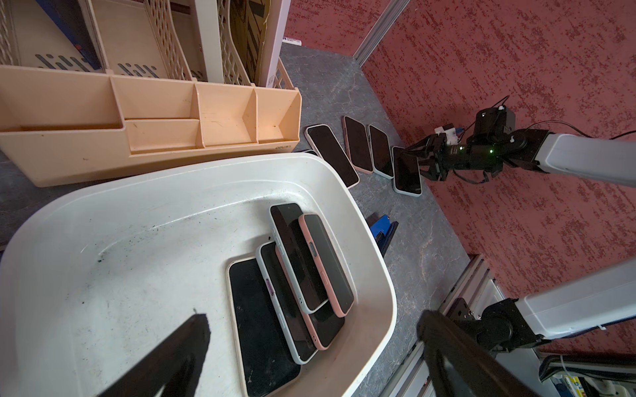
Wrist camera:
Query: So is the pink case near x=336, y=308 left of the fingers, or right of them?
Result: Right.
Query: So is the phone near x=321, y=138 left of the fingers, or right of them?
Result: Right.
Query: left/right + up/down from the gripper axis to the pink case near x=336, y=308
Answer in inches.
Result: Right: 1.1 inches / down: 7.1 inches.
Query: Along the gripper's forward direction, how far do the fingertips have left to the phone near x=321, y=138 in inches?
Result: Approx. 17.0 inches.
